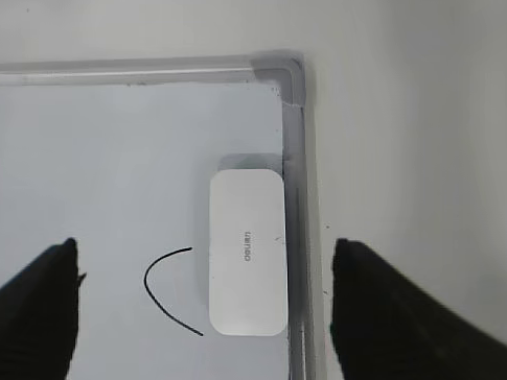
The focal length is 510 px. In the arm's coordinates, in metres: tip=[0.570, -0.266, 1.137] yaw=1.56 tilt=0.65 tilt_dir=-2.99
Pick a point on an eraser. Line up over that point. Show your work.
Eraser: at (247, 252)
Where the gripper would land: (241, 279)
Error right in the image ≈ 0.005 m
Error up in the image ≈ 0.021 m
Image right, in the arm's axes = (cos(yaw), sin(yaw)) = (cos(1.56), sin(1.56)) = (0.011, 1.000)
Image up, in the arm's axes = (-sin(yaw), cos(yaw)) = (-1.000, 0.011)
Move = error right · image right + error up · image up = 0.005 · (0.011, 1.000) + 0.021 · (-1.000, 0.011) = (-0.021, 0.005) m
Target = tip + move = (0.570, -0.266) + (-0.021, 0.005) = (0.549, -0.261) m
Length of the move = √((-0.021)² + 0.005²) = 0.022 m
Lined up to begin with (within 0.02 m)? 0.022 ≥ 0.02, so no
